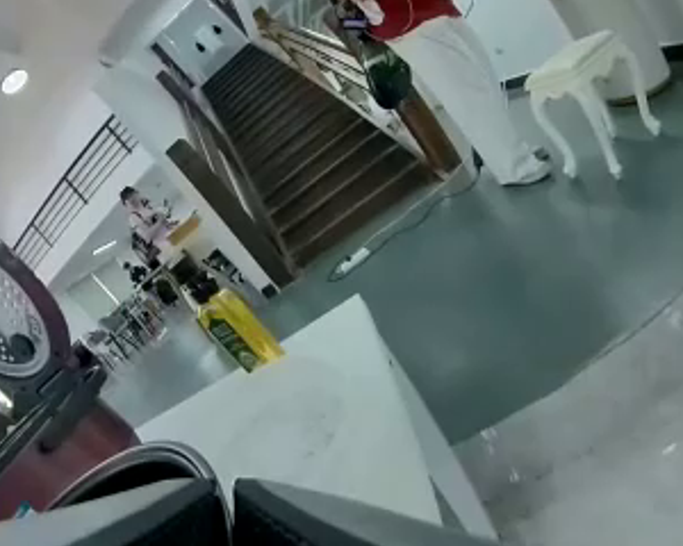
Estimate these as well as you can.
How far is the point at <149, 128> from me, looking through this camera (m)?
Answer: About 2.099 m.
Could you estimate how far the point at <395, 408> is from the camera (m)?
Answer: 0.297 m, roughly.
Between the point at <285, 376> and the point at <281, 274>, how much farther out is the latter (m)?
Answer: 2.035 m farther.
The point at <62, 424> vs the point at <251, 410>, which is nearer the lens?
Answer: Looks like the point at <62, 424>.
Judge whether the point at <287, 278> lies more than 1.5 m away from the camera. Answer yes or no.
Answer: Yes.
If I drew a straight line from the point at <285, 376> to the point at <281, 274>, how long would it be (m)?
Answer: Somewhere around 2.071 m.
